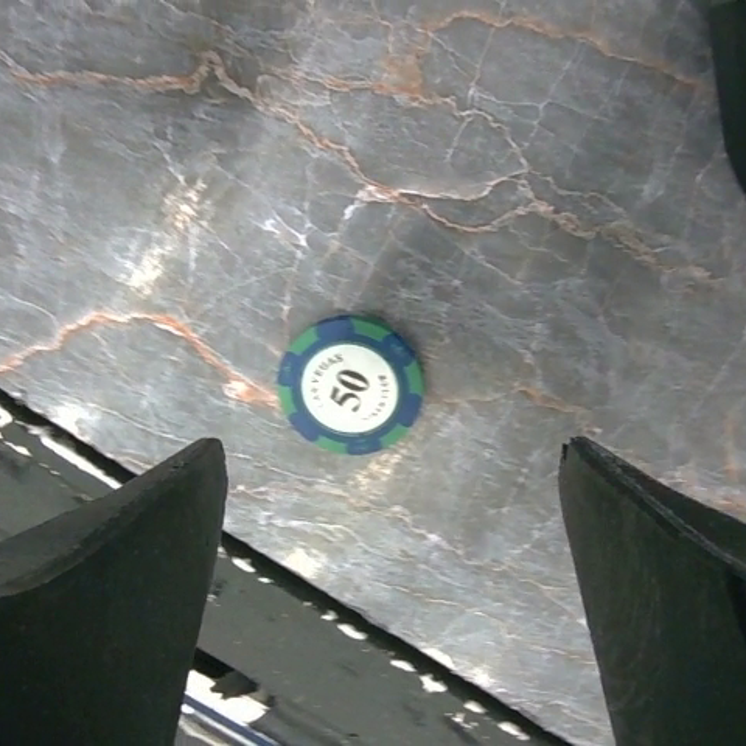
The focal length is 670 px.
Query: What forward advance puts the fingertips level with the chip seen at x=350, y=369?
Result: about 1.4 in
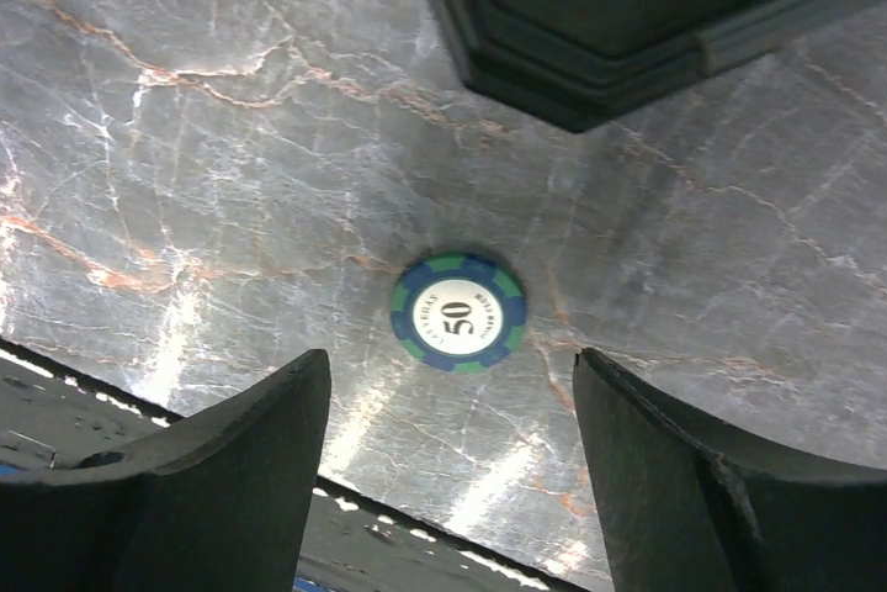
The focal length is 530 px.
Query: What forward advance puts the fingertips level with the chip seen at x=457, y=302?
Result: about 0.6 in
